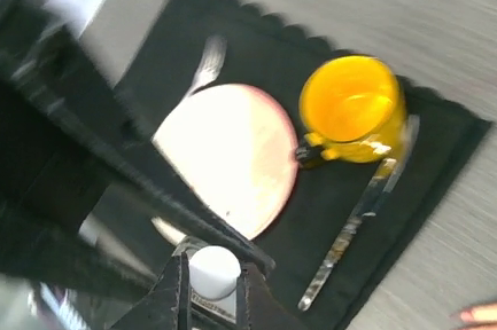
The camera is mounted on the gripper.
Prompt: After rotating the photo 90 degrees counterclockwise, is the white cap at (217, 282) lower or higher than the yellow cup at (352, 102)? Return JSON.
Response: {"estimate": "lower"}

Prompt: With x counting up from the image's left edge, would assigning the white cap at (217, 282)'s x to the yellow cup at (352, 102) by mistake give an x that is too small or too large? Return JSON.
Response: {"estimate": "too small"}

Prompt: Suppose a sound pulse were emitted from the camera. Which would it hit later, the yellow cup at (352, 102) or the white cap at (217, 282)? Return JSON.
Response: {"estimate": "the yellow cup"}

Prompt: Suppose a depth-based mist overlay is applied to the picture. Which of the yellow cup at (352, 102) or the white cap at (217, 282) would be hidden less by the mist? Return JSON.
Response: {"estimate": "the white cap"}

